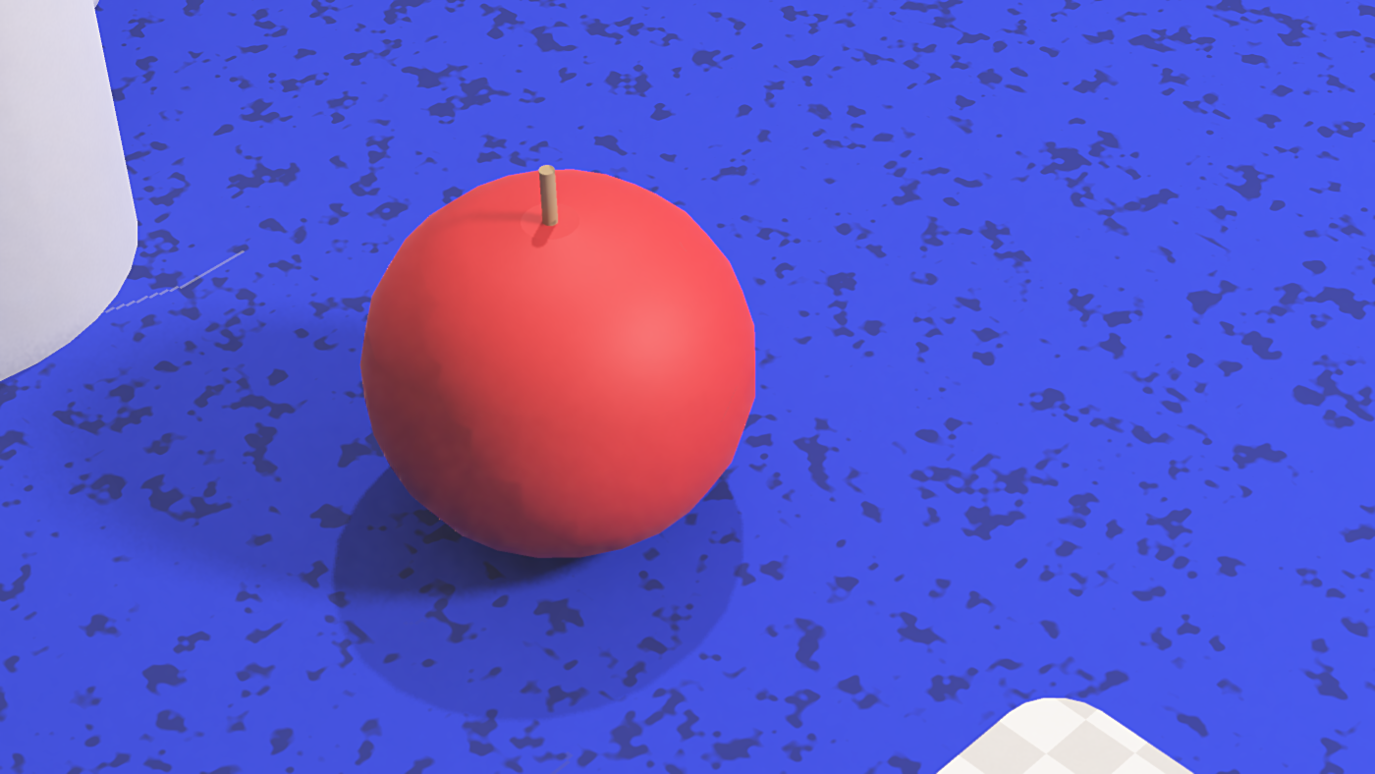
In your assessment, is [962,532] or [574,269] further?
[962,532]

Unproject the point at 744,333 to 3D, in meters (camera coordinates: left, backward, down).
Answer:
(-0.009, -0.423, -0.009)

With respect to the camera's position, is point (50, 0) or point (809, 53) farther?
point (809, 53)

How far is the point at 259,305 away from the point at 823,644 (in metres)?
0.135

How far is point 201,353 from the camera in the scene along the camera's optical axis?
1.586ft

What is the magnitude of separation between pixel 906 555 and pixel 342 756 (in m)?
0.101

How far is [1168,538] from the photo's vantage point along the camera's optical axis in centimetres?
44.3

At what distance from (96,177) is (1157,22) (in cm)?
22.6

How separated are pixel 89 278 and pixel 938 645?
6.87 inches

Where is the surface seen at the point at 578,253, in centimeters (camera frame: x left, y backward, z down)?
(1.7, -40.9, -2.1)

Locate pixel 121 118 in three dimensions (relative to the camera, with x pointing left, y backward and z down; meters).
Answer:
(0.117, -0.538, -0.055)

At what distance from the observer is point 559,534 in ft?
1.367

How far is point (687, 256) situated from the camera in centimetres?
41.7

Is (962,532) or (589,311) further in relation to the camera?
(962,532)

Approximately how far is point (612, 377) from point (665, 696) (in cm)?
5.4

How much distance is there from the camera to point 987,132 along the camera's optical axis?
530 mm

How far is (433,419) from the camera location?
408mm

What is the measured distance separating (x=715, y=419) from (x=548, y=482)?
29 millimetres

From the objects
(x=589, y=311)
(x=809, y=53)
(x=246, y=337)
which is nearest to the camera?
(x=589, y=311)

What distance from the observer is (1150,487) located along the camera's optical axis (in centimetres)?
45.3

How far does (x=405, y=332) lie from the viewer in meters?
0.412

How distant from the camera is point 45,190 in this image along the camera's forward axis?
46.5cm

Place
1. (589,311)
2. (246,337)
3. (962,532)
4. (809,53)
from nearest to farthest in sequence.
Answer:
(589,311)
(962,532)
(246,337)
(809,53)
